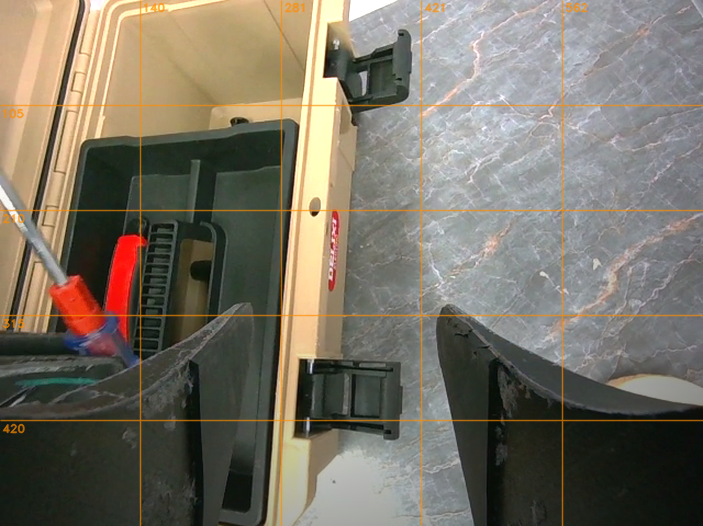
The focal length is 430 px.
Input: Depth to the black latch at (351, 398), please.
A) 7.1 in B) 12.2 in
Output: B)
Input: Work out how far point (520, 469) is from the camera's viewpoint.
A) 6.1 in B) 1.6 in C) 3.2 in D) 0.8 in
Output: C)
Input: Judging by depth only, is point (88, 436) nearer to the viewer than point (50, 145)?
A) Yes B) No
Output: A)
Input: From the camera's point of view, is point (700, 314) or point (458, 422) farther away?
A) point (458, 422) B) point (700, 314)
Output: B)
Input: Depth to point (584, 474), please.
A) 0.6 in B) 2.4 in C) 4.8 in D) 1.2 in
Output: B)
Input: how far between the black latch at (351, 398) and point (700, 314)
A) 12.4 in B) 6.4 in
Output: A)
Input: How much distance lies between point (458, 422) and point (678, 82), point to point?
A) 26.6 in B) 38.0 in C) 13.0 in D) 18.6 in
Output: D)
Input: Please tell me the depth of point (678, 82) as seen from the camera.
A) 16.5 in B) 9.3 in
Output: A)
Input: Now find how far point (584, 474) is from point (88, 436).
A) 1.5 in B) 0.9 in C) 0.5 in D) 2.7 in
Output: D)
